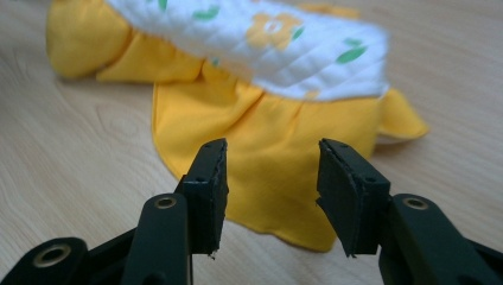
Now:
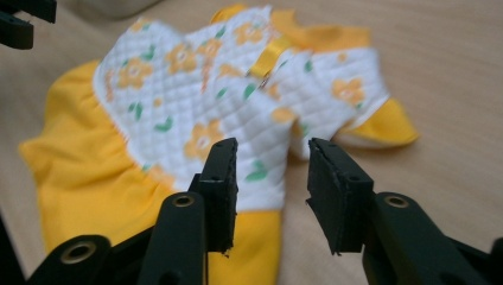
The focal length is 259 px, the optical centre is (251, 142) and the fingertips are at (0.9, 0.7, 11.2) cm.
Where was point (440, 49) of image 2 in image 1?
[419, 35]
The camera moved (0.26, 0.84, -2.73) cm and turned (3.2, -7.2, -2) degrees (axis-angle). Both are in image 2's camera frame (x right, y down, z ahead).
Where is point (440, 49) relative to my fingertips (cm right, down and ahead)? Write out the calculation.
Match in image 1: (419, 35)
Lens distortion: small
Without the rotation = (419, 35) rotated by (-3.2, 7.2, 2) degrees = (469, 49)
Shift in x = 469 - 440 = 29 px
Pixels from centre = 469 - 251 = 218 px
Depth = (focal length * move right - pixels from centre * move ahead) / shift = (259 * 0.26 - 218 * (-2.73)) / 29 = (67.34 - (-595.14)) / 29 = 662.48 / 29 = 22.8 cm
Right of the camera ≈ 16.9 cm
Down from the camera ≈ -8.3 cm
Offset = (right, down, depth) - fingertips = (16.9, -8.3, 22.8) - (0.9, 0.7, 11.2) = (16.0, -9.0, 11.6) cm
Would closing now pinch that exact spot? no
